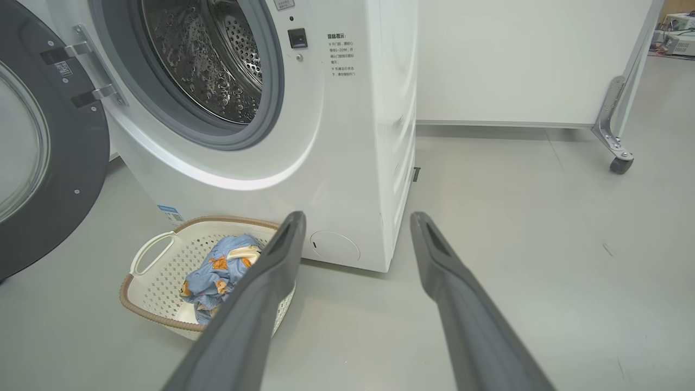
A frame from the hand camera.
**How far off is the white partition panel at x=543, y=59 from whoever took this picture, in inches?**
29.2 inches

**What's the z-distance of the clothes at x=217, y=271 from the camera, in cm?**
48.7 centimeters

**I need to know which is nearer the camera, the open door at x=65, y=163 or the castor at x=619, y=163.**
The open door

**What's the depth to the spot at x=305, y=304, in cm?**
53.7 centimeters

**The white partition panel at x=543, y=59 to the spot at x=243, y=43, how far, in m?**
0.807 meters

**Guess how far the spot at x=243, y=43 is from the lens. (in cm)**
61.1 centimeters

